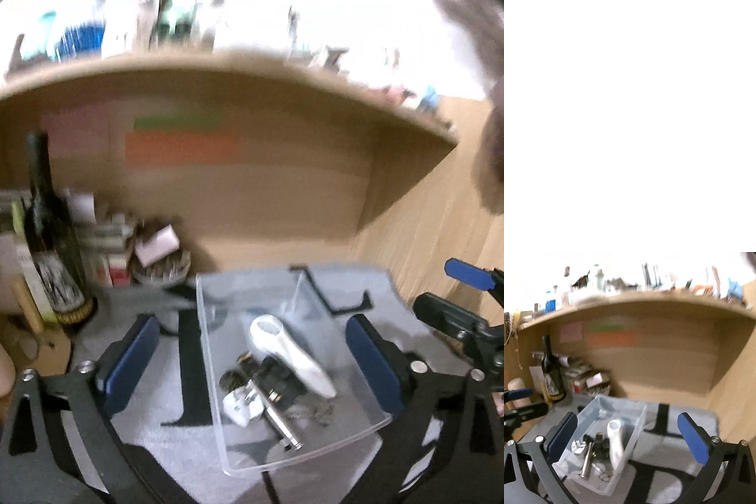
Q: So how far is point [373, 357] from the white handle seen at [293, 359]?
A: about 21.7 centimeters
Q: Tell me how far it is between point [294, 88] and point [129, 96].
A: about 26.6 centimeters
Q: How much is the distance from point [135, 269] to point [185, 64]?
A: about 31.6 centimeters
